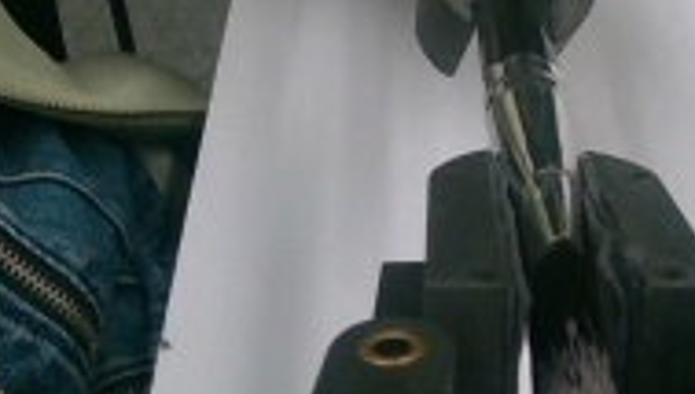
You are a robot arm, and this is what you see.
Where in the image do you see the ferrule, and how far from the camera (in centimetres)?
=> x=524, y=97, 10.7cm
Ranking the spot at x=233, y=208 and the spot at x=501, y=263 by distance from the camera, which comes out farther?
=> spot at x=233, y=208
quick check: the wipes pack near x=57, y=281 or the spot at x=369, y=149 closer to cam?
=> wipes pack not found
